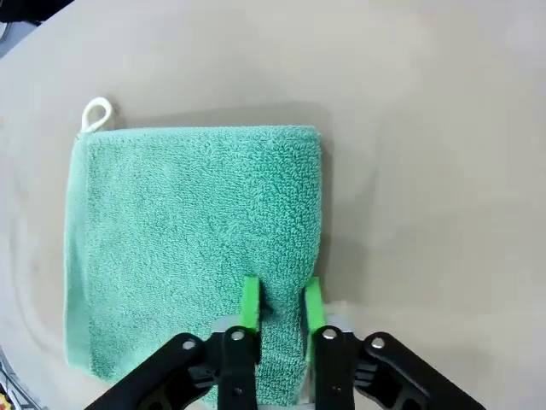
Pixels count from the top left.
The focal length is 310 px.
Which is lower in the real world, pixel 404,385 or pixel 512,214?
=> Pixel 512,214.
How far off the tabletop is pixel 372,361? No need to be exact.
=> ~6 cm.
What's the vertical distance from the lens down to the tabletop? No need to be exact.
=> ~15 cm.
